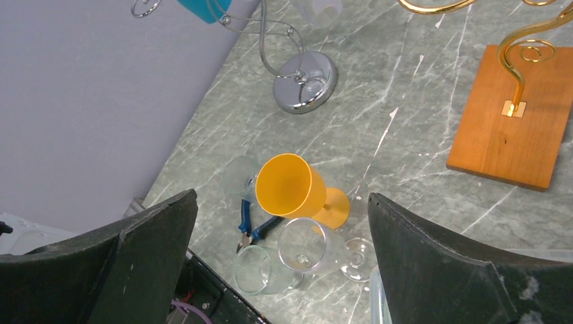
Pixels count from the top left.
The point at (269, 82) is at a depth of 69.6 cm.
Comparing the point at (164, 153) with the point at (203, 219), the object at greater depth is the point at (164, 153).
The point at (446, 285) is at a depth of 7.2 cm.
The distance from the point at (428, 296) to the point at (269, 82) is 66.1 cm.
A string stretched from the point at (217, 299) to the point at (446, 285) would measure 55.8 cm.
